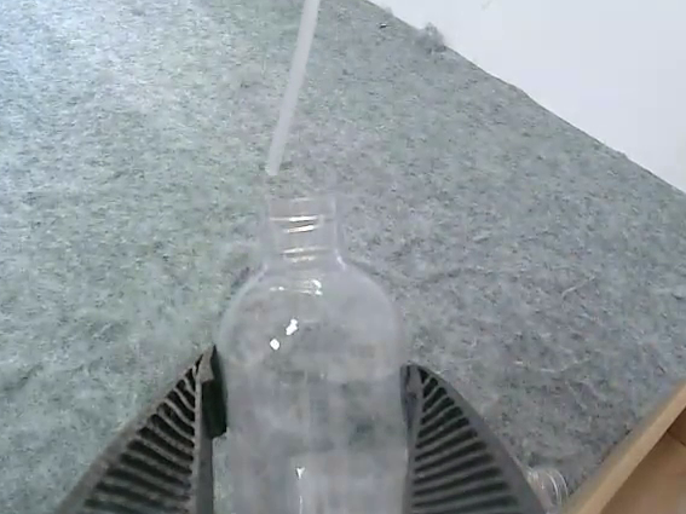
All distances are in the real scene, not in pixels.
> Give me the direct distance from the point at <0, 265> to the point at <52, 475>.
11.5 cm
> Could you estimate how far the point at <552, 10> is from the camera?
42.9 cm
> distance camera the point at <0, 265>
27.2 cm
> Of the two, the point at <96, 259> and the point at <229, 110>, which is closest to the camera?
the point at <96, 259>
